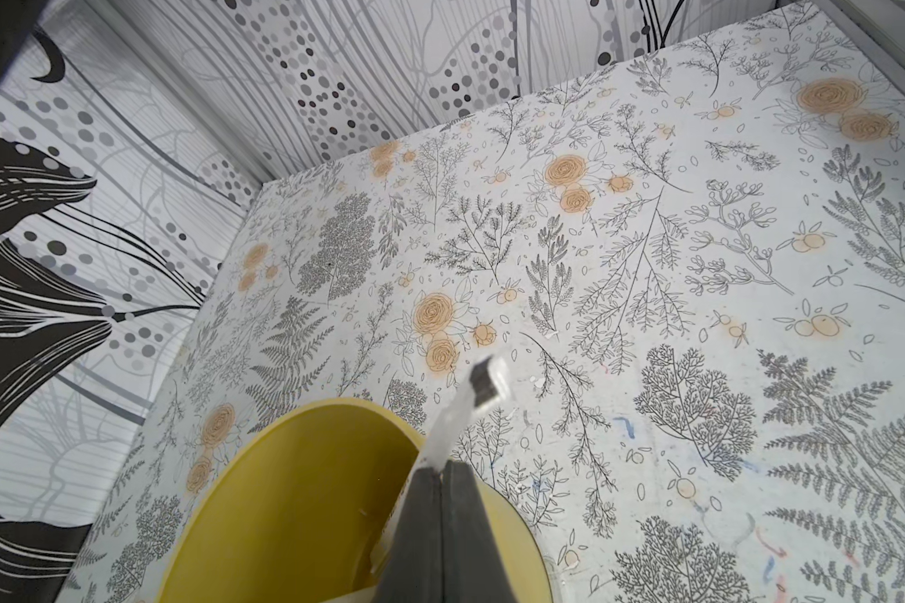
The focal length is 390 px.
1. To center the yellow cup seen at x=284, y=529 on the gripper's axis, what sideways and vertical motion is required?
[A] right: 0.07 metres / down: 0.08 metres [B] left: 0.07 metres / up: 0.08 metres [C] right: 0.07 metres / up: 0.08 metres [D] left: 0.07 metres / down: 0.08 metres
[D] left: 0.07 metres / down: 0.08 metres
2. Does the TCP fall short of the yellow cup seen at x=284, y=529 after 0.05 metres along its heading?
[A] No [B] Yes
[A] No
